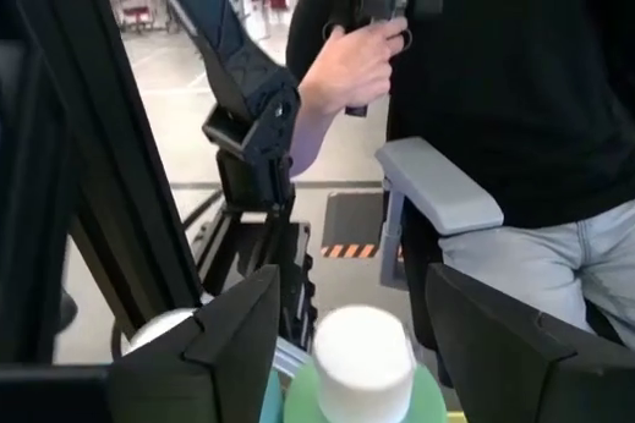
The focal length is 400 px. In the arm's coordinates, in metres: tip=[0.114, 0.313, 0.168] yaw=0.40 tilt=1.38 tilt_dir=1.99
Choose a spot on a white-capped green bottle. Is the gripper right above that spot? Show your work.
White-capped green bottle: pixel (363, 379)
Spot straight below the gripper: (364, 313)
Gap right in the picture ≈ -0.002 m
Gap up in the picture ≈ -0.020 m
Picture right, in the arm's axes = (cos(yaw), sin(yaw)) = (cos(0.40), sin(0.40)) = (0.921, 0.389)
Picture up, in the arm's axes = (-sin(yaw), cos(yaw)) = (-0.389, 0.921)
Move = gap right × picture right + gap up × picture up = -0.002 × (0.921, 0.389) + (-0.020) × (-0.389, 0.921) = (0.006, -0.019) m
New position = tip + move = (0.114, 0.313) + (0.006, -0.019) = (0.120, 0.294) m
Length of the move = √(0.006² + (-0.019)²) = 0.01992 m
Lined up (within 0.02 m)? 0.01992 < 0.02, so yes
